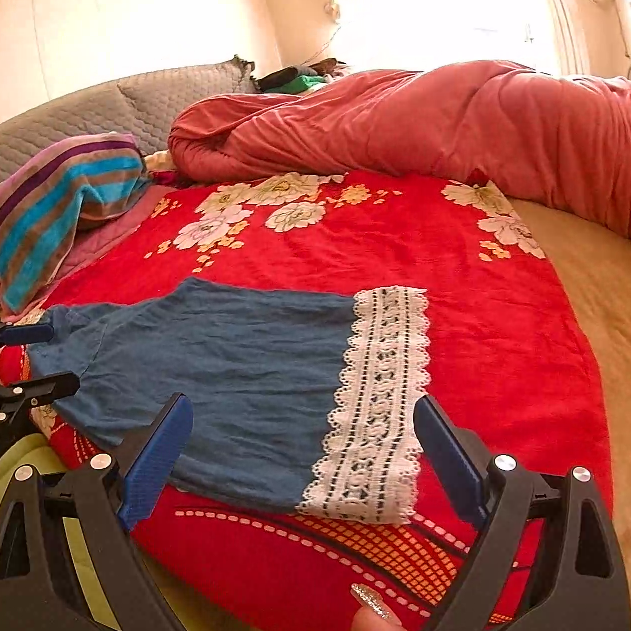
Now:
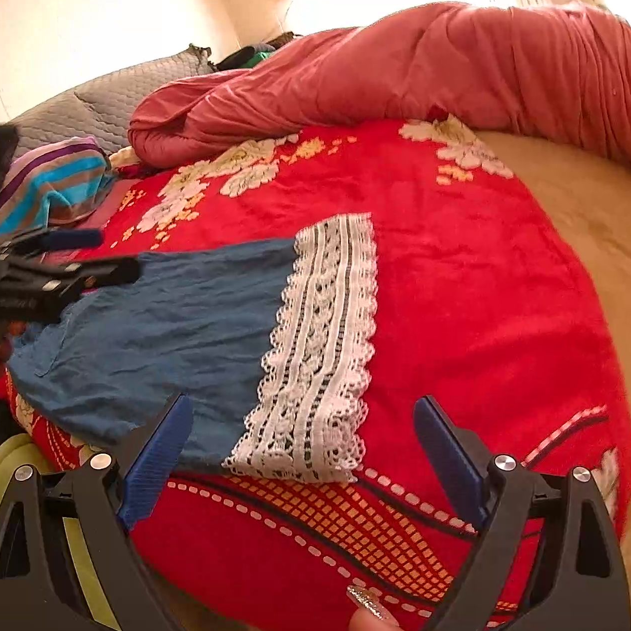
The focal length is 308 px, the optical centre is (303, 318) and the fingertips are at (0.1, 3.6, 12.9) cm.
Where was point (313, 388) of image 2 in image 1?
[383, 450]
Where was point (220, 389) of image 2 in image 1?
[287, 437]
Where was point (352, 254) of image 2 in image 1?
[410, 327]
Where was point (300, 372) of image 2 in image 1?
[366, 433]
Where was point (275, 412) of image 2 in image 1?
[345, 465]
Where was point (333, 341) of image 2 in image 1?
[397, 410]
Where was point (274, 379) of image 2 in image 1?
[339, 435]
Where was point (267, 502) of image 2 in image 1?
[330, 538]
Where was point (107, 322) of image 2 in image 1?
[150, 344]
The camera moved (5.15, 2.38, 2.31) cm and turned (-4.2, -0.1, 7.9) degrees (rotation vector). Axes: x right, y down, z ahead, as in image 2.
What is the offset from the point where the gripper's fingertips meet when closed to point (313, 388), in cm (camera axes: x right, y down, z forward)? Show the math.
Same point in image 1: (383, 450)
Lens distortion: too large to triangulate
Estimated depth ≈ 14.4 cm
Right of the camera = (x - centre x) × depth / focal length = (313 - 303) × 14.4 / 308 = 0.5 cm
Down from the camera = (y - centre y) × depth / focal length = (388 - 318) × 14.4 / 308 = 3.3 cm
From the fingertips = (right, down, depth) - fingertips = (0.5, 3.3, 14.4) - (0.1, 3.6, 12.9) = (0.4, -0.3, 1.5) cm
Between the fingers? maybe
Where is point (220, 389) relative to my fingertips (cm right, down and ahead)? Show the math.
Same point in image 1: (287, 437)
Lens distortion: small
Without the rotation = (287, 437) rotated by (4.2, 0.1, -7.9) degrees = (302, 413)
Shift in x = 302 - 220 = 82 px
Pixels from centre = 302 - 303 = -1 px
Depth = (focal length × move right - pixels from centre × move ahead) / shift = (308 × 5.15 - (-1) × 2.31) / 82 = (1586.2 - (-2.31)) / 82 = 1588.51 / 82 = 19.4 cm
Right of the camera ≈ -5.5 cm
Down from the camera ≈ 4.7 cm
From the fingertips = (right, down, depth) - fingertips = (-5.5, 4.7, 19.4) - (0.1, 3.6, 12.9) = (-5.6, 1.1, 6.5) cm
Between the fingers? no
